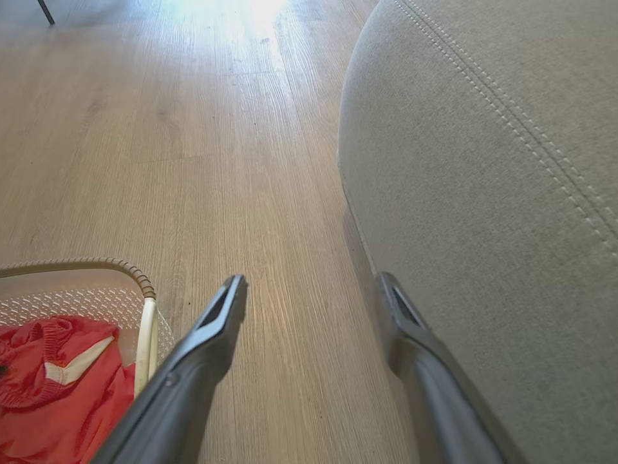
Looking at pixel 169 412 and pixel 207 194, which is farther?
pixel 207 194

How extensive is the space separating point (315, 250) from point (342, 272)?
0.059 m

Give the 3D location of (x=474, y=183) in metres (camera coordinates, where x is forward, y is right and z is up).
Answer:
(0.182, 0.095, 0.028)

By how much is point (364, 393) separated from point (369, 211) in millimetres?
228

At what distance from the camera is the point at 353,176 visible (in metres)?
0.375

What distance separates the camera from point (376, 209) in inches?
12.48

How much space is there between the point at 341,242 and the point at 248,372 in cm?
23.7

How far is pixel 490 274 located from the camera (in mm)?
175

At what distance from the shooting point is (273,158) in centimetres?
63.5

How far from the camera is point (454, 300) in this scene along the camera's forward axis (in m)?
0.206

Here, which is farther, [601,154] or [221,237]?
[221,237]

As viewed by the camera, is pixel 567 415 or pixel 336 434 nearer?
pixel 567 415

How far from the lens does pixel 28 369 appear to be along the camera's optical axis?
0.326m

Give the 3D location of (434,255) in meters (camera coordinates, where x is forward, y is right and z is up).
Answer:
(0.223, 0.088, -0.016)

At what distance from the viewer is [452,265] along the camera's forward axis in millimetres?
205

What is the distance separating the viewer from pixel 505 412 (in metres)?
0.170

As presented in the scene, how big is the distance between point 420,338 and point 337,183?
0.530m
